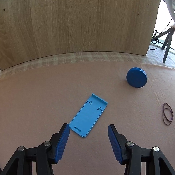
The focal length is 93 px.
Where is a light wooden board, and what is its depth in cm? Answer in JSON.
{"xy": [70, 28], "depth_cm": 18.4}
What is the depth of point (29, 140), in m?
0.137
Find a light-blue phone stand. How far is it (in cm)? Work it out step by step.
Location: (89, 117)
Edges: (75, 132), (100, 97)
Size in the image = sqrt((100 - 75)^2 + (132 - 97)^2) = 43 px
Actual size: about 7.9 cm
Depth = focal length * actual size / size in the image = 93 * 7.9 / 43 = 17.1 cm
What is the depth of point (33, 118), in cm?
15.7
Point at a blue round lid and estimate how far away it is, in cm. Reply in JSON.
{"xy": [136, 79], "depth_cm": 18.5}
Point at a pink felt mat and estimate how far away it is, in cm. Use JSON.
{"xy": [43, 91], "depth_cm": 18.4}
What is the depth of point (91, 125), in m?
0.156
